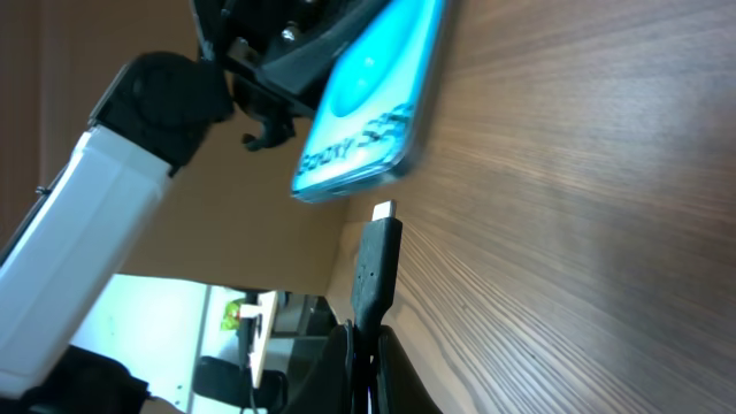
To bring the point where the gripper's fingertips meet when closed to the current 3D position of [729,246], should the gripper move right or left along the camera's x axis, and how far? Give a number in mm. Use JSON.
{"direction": "right", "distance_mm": 226}

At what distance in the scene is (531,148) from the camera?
386mm

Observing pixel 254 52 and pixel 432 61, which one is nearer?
pixel 432 61

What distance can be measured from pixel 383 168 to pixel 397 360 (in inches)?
1.74

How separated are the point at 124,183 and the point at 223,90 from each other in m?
0.088

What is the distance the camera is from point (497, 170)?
429 millimetres

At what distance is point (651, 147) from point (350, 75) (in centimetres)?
26.4

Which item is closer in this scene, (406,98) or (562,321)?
(406,98)

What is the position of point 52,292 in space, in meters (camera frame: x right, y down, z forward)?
(-0.198, 0.055, 0.234)

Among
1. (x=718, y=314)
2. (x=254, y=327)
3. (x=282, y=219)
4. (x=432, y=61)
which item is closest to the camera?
(x=432, y=61)

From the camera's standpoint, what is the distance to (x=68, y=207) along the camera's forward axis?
23.0 centimetres

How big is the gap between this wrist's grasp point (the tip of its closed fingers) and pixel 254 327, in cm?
245.5

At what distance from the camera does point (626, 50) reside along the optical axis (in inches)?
12.10

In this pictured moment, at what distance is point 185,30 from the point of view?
2.133 feet

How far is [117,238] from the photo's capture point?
0.245m

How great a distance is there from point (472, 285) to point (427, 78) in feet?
1.271

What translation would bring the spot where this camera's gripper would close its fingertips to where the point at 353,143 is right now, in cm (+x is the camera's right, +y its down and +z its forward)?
(-0.3, -5.3, 1.6)

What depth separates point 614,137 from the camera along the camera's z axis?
1.002 feet

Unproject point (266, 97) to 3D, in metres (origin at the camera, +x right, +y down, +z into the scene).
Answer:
(-0.062, -0.069, 0.237)

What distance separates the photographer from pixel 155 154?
9.57 inches

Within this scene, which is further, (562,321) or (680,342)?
(562,321)

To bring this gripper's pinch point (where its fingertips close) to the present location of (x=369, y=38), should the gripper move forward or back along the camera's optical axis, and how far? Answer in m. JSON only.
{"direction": "forward", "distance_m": 0.038}

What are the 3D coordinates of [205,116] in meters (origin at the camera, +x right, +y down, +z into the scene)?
(-0.106, -0.059, 0.248)

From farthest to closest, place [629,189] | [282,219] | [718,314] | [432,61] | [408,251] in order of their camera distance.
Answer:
1. [282,219]
2. [408,251]
3. [629,189]
4. [718,314]
5. [432,61]

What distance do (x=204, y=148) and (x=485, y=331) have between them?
62.3 cm

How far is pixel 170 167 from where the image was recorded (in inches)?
9.83

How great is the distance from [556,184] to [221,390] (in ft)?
8.523
